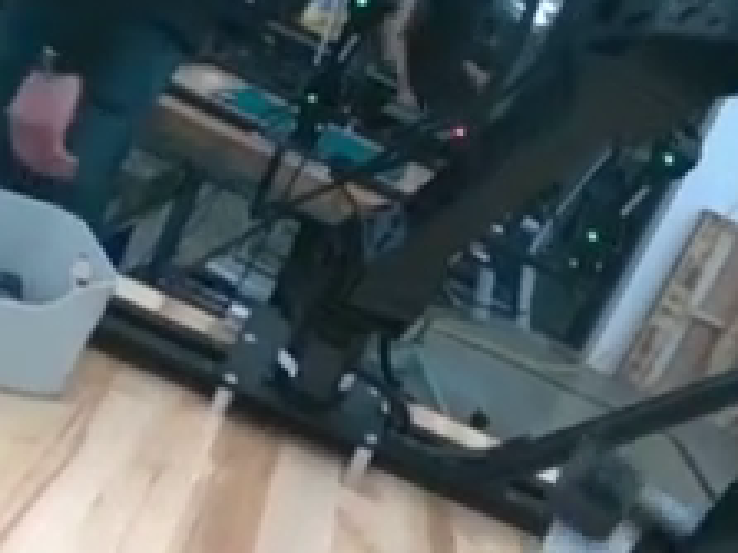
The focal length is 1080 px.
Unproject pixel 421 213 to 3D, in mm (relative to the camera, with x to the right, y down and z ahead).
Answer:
(36, -40, 713)

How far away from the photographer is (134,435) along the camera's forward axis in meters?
0.669

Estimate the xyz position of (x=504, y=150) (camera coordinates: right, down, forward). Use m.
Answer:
(0.082, -0.074, 0.652)

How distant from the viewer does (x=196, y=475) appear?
64.9cm

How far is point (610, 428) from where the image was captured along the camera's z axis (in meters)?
0.775

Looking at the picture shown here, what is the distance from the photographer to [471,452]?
0.799m

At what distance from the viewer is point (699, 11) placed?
52.8cm

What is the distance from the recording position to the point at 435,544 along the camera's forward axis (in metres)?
0.697

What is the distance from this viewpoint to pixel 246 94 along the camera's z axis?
2.608 metres

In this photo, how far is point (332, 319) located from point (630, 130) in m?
0.271

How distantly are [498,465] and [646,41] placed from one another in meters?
0.357

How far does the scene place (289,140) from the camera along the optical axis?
223.5 centimetres

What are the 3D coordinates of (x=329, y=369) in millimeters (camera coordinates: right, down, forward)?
(-28, 68, 777)

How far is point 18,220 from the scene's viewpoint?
0.739m
